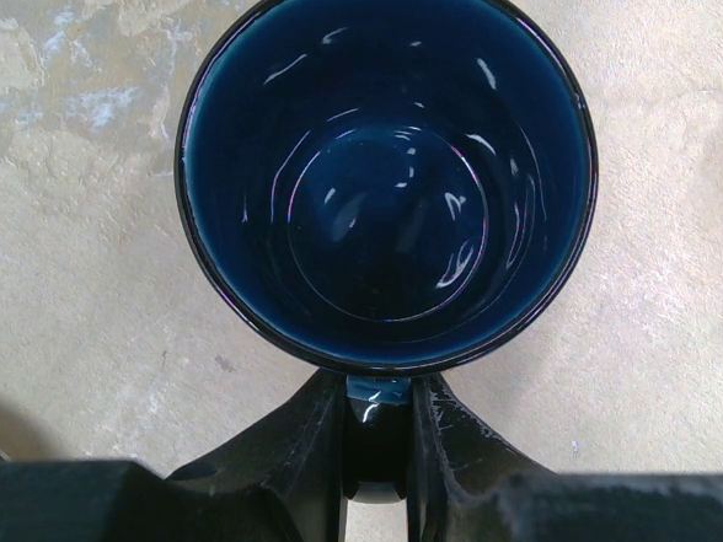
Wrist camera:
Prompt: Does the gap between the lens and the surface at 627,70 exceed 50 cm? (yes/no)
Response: no

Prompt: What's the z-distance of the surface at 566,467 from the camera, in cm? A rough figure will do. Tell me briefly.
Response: Its depth is about 19 cm.

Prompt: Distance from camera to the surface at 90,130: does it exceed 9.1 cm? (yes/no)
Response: yes

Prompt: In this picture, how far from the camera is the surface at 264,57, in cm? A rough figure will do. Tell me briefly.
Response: Approximately 12 cm.

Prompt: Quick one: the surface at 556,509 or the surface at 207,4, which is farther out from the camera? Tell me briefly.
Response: Farther: the surface at 207,4

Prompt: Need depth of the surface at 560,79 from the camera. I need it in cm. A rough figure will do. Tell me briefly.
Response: Somewhere near 11 cm.

